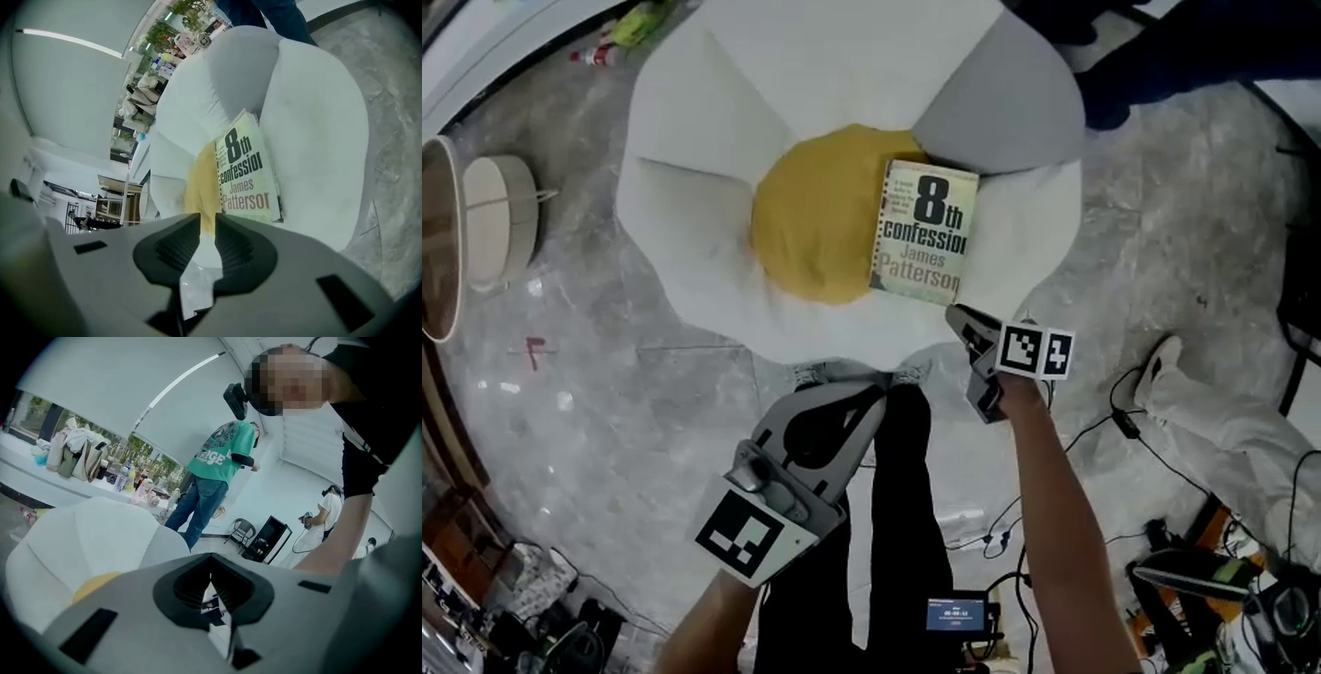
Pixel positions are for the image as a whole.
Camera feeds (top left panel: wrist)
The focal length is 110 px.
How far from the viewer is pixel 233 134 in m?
0.242

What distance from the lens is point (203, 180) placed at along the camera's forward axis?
14.86 inches

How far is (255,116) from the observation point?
205mm

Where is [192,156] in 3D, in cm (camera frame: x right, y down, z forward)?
(-10.1, -6.6, 57.8)

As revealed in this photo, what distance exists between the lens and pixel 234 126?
9.32 inches

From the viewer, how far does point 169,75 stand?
2.037 feet

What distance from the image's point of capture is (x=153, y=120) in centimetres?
88.5

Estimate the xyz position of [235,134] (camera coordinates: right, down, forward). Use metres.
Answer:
(0.057, -0.078, 0.235)

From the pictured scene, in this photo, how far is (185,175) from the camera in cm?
57.2

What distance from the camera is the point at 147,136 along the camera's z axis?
959 millimetres

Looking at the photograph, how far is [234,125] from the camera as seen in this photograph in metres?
0.239
